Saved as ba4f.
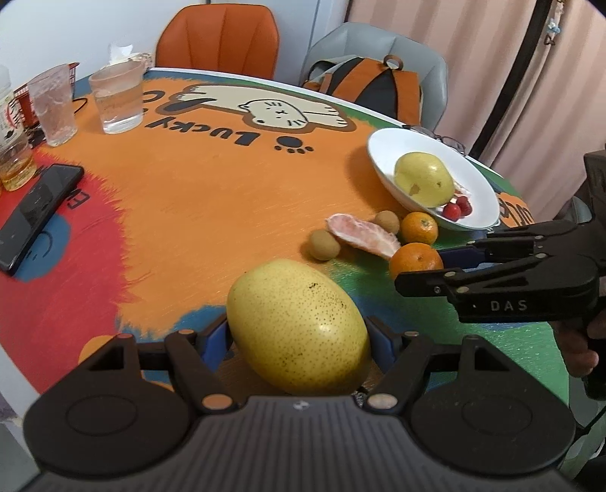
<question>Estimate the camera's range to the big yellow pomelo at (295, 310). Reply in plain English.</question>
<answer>From the lens, the big yellow pomelo at (295, 310) is about 11.4 cm away.</answer>
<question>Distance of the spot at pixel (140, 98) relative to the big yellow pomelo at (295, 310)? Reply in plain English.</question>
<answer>The segment joining the big yellow pomelo at (295, 310) and the spot at pixel (140, 98) has a length of 42.0 cm.</answer>
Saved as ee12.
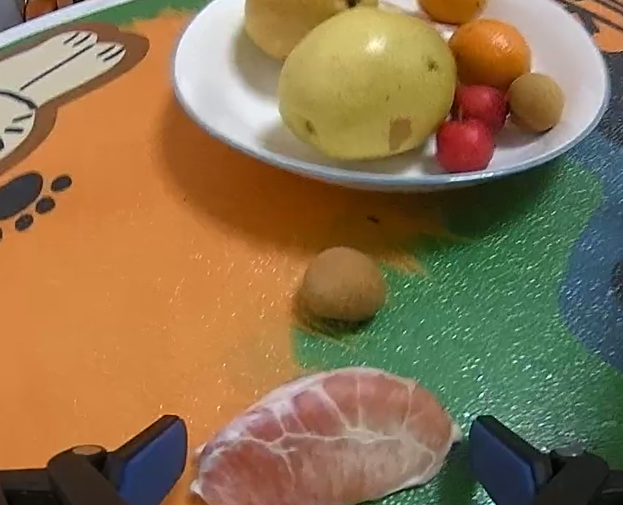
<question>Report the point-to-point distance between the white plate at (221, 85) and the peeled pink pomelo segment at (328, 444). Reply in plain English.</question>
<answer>From the white plate at (221, 85) to the peeled pink pomelo segment at (328, 444) it is 17.1 cm.</answer>
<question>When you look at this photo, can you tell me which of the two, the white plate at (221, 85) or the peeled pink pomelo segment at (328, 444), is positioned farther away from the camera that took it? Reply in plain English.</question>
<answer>Looking at the white plate at (221, 85) and the peeled pink pomelo segment at (328, 444), the one further back is the white plate.</answer>
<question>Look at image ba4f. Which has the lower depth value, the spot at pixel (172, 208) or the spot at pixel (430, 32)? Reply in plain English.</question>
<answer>The spot at pixel (172, 208) and the spot at pixel (430, 32) differ in depth, and the closer of them is the spot at pixel (172, 208).</answer>
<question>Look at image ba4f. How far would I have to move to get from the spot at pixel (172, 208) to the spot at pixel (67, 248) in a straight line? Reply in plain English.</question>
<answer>Going straight from the spot at pixel (172, 208) to the spot at pixel (67, 248) covers 12.2 cm.</answer>
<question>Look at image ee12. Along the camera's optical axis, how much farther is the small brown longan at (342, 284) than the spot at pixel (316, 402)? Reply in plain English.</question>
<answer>The additional distance from the camera to the small brown longan at (342, 284), beyond the spot at pixel (316, 402), is 3.0 cm.</answer>
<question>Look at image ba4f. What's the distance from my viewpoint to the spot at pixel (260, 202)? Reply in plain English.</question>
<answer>Along the camera's viewing axis, the spot at pixel (260, 202) is 28.9 cm out.</answer>
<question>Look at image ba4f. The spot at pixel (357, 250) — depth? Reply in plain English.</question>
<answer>The spot at pixel (357, 250) sits 27.0 cm from the camera.</answer>
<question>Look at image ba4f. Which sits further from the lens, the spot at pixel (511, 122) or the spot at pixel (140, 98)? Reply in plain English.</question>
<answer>Of the pair the spot at pixel (140, 98) and the spot at pixel (511, 122), the one farther out is the spot at pixel (511, 122).</answer>
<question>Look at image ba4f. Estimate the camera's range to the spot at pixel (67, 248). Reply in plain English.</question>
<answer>By my estimate, the spot at pixel (67, 248) is 21.2 cm from the camera.</answer>
